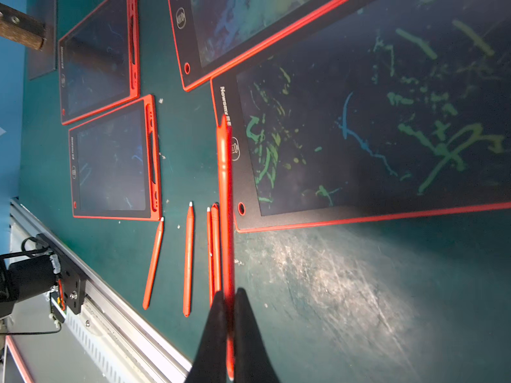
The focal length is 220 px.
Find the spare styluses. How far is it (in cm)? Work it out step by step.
Position in the image: (188, 262)
Edges: (186, 316), (191, 201)
Span in the image = sqrt((191 - 186)^2 + (316 - 201)^2) = 115 px
Real span ≈ 12.0 cm
Distance = focal length * real span / span in the image = 220 * 12.0 / 115 = 23.0 cm
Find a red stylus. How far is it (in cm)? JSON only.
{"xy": [225, 201], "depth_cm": 8.3}
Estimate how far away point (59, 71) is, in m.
0.41
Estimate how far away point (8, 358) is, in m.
0.59
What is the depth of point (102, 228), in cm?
33.8
